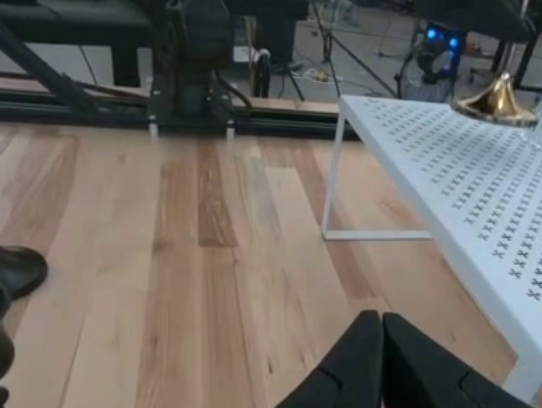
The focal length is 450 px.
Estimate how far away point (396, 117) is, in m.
0.386
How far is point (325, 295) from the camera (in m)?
0.414
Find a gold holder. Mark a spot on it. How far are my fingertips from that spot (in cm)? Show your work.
Where the fingertips would meet: at (382, 331), depth ≈ 10.9 cm
Gold holder: at (494, 106), depth ≈ 39.7 cm
Ahead = object depth − fingertip depth = 39.7 − 10.9 = 28.8 cm
Right of the fingertips ≈ 12.6 cm
Down from the fingertips ≈ -14.8 cm
Distance = √(ahead² + right² + down²) = √(28.8² + 12.6² + (-14.8)²) = 34.7 cm
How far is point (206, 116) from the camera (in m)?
0.650
